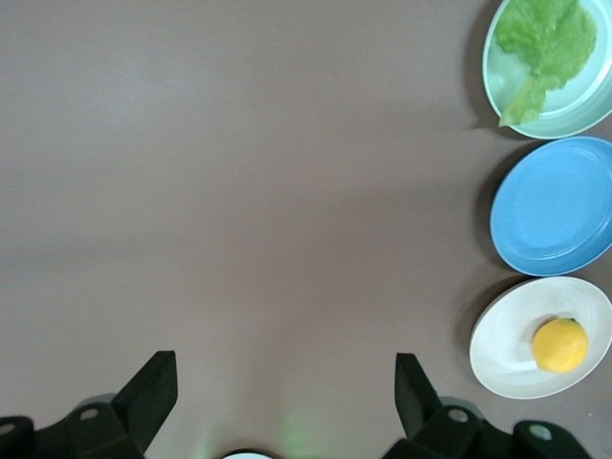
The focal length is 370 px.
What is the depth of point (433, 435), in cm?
9.5
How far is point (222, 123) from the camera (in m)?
0.464
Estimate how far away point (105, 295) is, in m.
0.538
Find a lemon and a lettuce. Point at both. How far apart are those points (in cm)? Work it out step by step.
Lemon: at (559, 343), depth ≈ 54.4 cm
Lettuce: at (551, 33), depth ≈ 43.4 cm
Difference in the image plane ≈ 40.8 cm
Depth difference = 54.4 - 43.4 = 11.0 cm
Straight-line distance = √(difference in the image plane² + depth difference²) = √(40.8² + 11.0²) = 42.3 cm
